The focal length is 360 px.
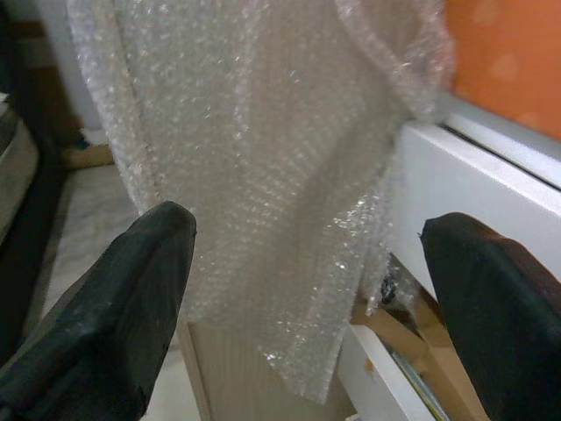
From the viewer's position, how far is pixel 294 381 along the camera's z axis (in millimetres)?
464

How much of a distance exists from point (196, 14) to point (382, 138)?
0.186 m

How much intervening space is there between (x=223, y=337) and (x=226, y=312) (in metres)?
0.049

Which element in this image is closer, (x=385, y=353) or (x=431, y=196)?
(x=431, y=196)

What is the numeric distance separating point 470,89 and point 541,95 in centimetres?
5.5

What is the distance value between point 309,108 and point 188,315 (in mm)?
241

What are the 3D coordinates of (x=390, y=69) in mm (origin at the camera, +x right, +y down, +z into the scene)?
(82, -102, 267)

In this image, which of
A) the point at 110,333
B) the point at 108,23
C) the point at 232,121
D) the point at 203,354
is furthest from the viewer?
the point at 203,354

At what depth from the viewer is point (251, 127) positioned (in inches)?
10.36

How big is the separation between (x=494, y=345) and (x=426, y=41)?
24.9 cm

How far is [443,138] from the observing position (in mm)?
296

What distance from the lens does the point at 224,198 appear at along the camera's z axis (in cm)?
29.4

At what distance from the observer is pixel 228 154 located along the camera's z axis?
0.893 ft

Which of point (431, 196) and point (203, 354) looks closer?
point (431, 196)

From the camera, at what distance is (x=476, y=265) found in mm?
77

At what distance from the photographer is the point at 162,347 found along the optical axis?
7.9cm

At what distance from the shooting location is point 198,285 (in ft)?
1.128

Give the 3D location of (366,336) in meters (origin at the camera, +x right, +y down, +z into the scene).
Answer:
(0.108, 0.163, 0.447)

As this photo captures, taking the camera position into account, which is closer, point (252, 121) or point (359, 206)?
point (252, 121)

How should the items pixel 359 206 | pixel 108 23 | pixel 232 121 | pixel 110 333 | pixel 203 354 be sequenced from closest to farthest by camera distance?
pixel 110 333
pixel 108 23
pixel 232 121
pixel 359 206
pixel 203 354

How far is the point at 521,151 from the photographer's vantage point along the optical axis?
260mm

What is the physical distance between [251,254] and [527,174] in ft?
0.759

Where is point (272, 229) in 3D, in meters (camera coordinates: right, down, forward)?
(-0.008, 0.021, 0.328)
